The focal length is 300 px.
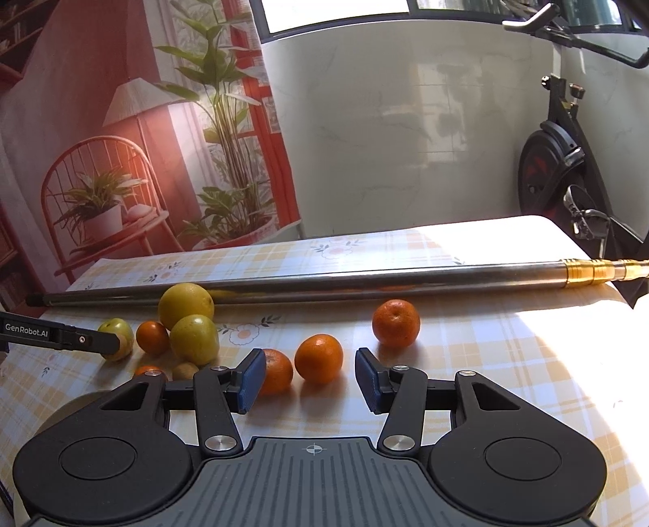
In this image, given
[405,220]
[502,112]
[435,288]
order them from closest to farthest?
[435,288] → [502,112] → [405,220]

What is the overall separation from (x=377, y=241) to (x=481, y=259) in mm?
142

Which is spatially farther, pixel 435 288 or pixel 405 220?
pixel 405 220

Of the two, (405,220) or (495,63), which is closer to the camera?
(495,63)

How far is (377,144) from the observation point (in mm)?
1197

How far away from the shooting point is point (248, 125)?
963 millimetres

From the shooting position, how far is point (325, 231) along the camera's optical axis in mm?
1478

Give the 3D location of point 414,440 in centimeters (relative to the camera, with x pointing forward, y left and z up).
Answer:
(5.9, -2.3, -3.5)

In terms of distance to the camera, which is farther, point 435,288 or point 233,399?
point 435,288

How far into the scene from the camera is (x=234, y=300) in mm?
324

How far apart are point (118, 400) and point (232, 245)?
3.593ft

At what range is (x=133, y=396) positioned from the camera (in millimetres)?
73

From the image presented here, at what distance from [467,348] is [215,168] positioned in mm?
985

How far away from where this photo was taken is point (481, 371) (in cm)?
20.2

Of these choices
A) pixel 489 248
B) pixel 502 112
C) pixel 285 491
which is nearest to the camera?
pixel 285 491

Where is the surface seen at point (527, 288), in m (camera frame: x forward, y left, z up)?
(0.244, -0.213, -0.005)

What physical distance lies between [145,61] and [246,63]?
36.0 cm

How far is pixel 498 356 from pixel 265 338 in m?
0.21

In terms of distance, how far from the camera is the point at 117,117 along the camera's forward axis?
693 mm

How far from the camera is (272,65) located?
3.415 ft

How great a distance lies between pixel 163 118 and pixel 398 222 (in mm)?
1108

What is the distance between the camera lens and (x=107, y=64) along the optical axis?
586 mm

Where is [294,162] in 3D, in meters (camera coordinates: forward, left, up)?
(1.288, 0.077, 0.542)
